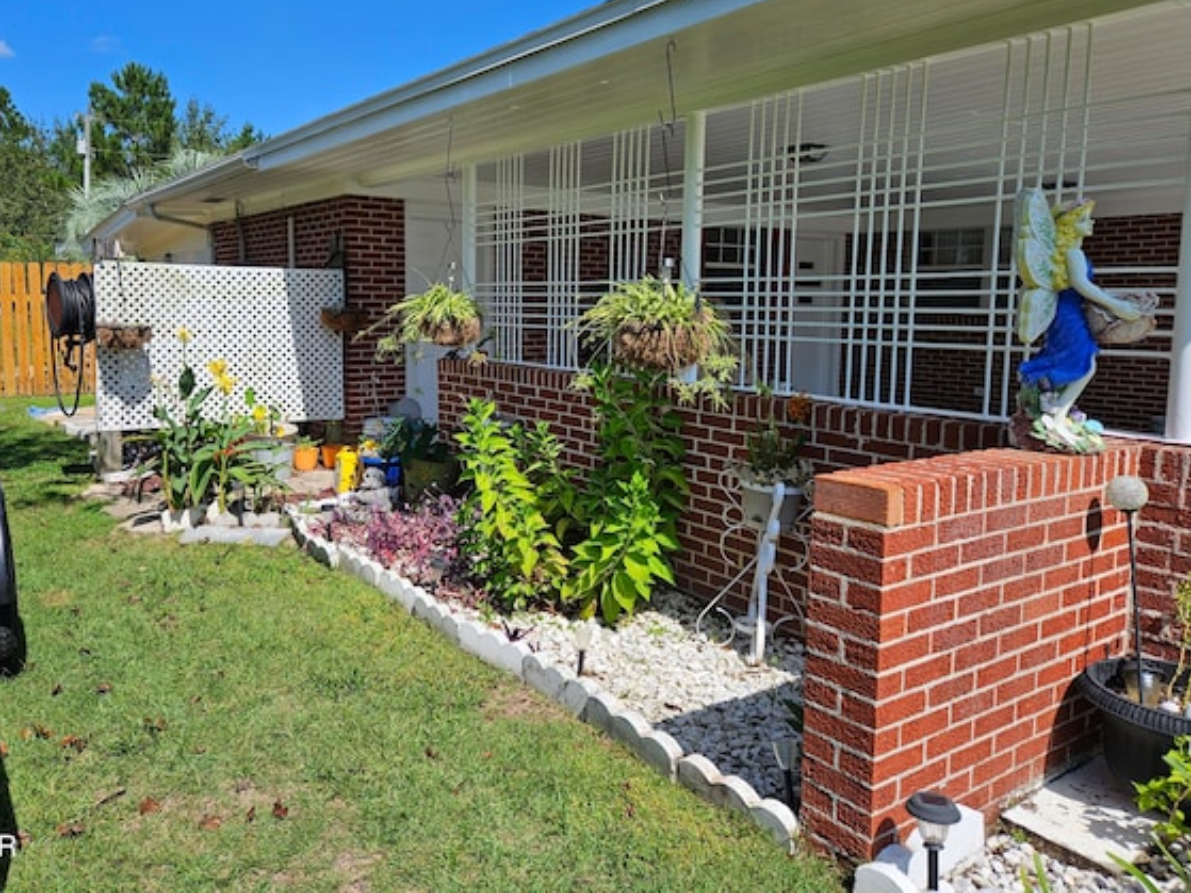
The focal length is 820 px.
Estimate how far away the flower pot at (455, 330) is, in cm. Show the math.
Edge pixels: (428, 338), (482, 330)
True span ≈ 35.7 cm
Span in the image = √((482 − 428)² + (338 − 330)²) = 55 px
Distance = focal length × true span / span in the image = 820 × 35.7 / 55 = 532.3 cm
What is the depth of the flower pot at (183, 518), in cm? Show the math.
Edge pixels: (160, 521), (205, 518)
True span ≈ 34.3 cm
Span in the image = √((205 − 160)² + (521 − 518)²) = 45 px
Distance = focal length × true span / span in the image = 820 × 34.3 / 45 = 625.0 cm
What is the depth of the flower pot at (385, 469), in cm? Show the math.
Edge pixels: (362, 469), (402, 473)
True span ≈ 34.4 cm
Span in the image = √((402 − 362)² + (473 − 469)²) = 40 px
Distance = focal length × true span / span in the image = 820 × 34.4 / 40 = 705.2 cm
